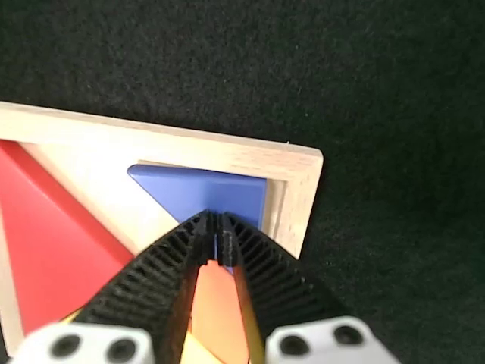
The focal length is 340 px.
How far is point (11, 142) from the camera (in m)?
0.119
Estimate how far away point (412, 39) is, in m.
0.101
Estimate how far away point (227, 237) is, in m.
0.115
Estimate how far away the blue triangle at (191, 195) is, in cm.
12.2
